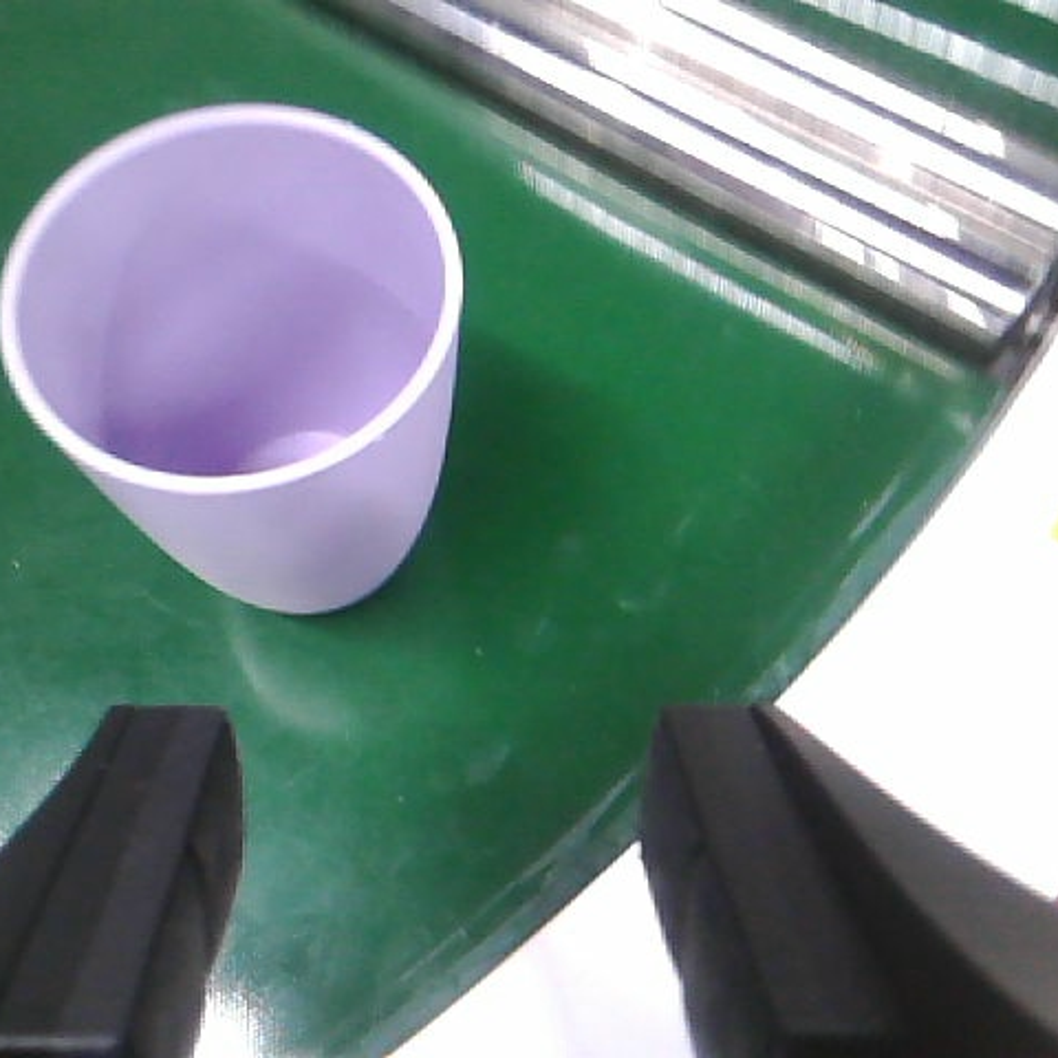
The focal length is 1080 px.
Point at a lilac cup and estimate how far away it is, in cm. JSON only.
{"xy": [230, 296], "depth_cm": 23.3}
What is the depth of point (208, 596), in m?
0.269
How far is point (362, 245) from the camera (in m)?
0.218
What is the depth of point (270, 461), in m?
0.276
